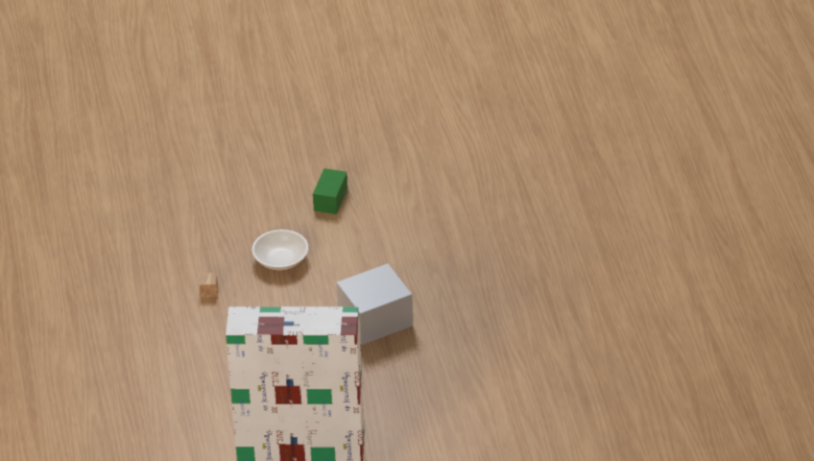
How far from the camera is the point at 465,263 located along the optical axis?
4.722m

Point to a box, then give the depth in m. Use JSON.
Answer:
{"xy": [377, 302], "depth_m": 4.566}

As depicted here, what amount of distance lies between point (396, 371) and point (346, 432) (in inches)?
11.33

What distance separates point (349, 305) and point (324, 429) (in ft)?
1.140

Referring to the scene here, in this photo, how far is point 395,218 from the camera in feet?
15.765

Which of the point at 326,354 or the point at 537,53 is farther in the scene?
the point at 537,53

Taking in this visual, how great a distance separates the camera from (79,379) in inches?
179.19

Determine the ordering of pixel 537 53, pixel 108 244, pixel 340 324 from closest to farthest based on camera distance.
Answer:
1. pixel 340 324
2. pixel 108 244
3. pixel 537 53

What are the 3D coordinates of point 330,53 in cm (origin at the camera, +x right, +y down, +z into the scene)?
(-12.7, -29.4, 512.3)

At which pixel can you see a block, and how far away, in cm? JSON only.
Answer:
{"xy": [330, 191], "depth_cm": 480.3}

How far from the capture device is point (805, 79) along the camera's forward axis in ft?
16.531

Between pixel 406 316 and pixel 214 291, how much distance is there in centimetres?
30.2

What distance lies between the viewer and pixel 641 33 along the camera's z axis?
514.2 centimetres

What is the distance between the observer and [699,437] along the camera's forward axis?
4.428 m

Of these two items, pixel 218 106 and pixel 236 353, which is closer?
pixel 236 353

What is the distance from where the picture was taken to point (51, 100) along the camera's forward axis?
5049 millimetres

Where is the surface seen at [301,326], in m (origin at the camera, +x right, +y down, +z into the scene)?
(-0.142, 0.129, 4.170)

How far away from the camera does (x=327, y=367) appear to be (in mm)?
4196
